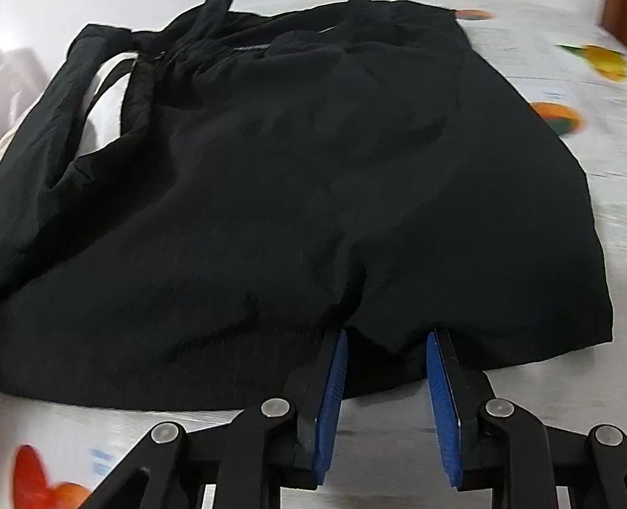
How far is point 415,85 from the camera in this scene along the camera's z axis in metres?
0.19

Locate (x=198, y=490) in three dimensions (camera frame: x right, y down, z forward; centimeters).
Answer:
(-2.7, 5.0, 6.5)

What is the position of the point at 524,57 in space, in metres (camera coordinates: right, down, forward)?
(0.179, -0.178, 0.254)

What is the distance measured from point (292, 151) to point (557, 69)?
25.0cm

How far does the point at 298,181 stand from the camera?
165mm

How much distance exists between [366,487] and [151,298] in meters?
0.11

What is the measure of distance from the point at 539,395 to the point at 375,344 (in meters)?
0.07

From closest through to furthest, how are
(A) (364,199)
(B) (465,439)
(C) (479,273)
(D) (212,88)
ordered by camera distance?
(B) (465,439) < (C) (479,273) < (A) (364,199) < (D) (212,88)

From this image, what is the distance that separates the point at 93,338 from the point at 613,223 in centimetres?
25.7

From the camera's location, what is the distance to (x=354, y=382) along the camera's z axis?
0.390ft

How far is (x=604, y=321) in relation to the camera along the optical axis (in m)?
0.10

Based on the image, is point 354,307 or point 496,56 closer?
point 354,307

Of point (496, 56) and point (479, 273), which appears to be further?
point (496, 56)

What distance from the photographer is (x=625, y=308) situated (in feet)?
0.38

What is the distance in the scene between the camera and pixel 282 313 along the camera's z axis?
5.15 inches

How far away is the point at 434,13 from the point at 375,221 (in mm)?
269

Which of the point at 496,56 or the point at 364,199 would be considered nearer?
the point at 364,199

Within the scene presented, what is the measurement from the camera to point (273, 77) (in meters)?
0.23

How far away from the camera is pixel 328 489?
0.11 m

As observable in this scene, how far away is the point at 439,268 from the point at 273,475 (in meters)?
0.09

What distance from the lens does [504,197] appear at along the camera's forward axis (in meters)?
0.12

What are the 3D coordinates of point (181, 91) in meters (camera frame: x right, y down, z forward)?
(-0.106, -0.121, 0.250)

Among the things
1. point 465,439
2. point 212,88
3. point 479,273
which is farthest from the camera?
point 212,88
